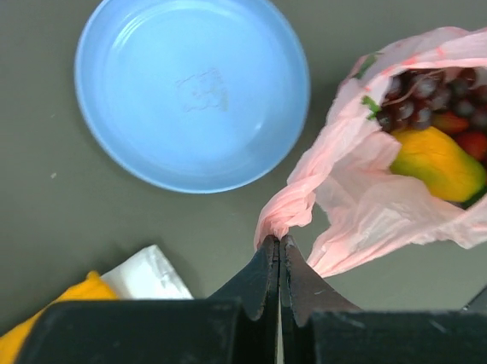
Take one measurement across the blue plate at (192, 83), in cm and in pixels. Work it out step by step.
Physical span ≈ 20.1 cm
Opposite edges: (77, 94), (308, 94)
Apparent span = 308 − 77 = 231 px
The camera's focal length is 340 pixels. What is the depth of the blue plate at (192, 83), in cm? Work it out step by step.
Depth = focal length × physical span / apparent span = 340 × 20.1 / 231 = 29.6 cm
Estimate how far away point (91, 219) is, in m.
0.296
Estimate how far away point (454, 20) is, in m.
0.393
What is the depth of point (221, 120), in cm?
32.1
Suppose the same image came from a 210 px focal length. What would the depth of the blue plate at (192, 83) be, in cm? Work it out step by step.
Depth = focal length × physical span / apparent span = 210 × 20.1 / 231 = 18.3 cm
